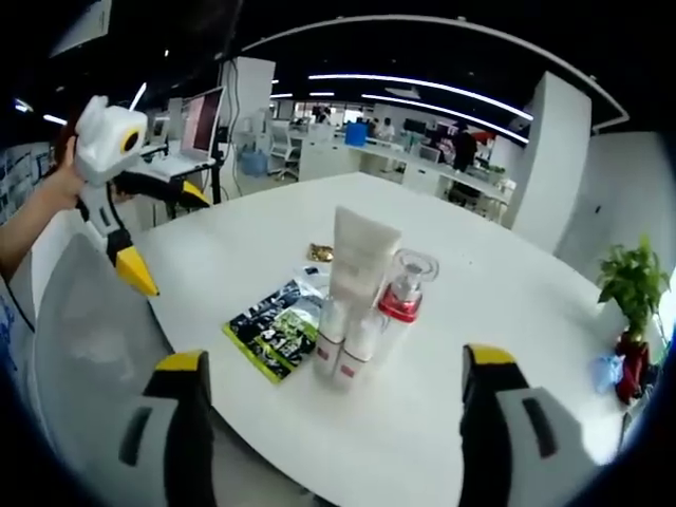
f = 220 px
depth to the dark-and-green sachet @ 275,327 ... 0.28 metres
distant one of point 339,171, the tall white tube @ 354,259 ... Point 339,171
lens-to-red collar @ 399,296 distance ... 0.17 metres
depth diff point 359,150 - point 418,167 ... 0.62 metres
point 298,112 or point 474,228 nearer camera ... Point 474,228
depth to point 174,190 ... 0.21 metres
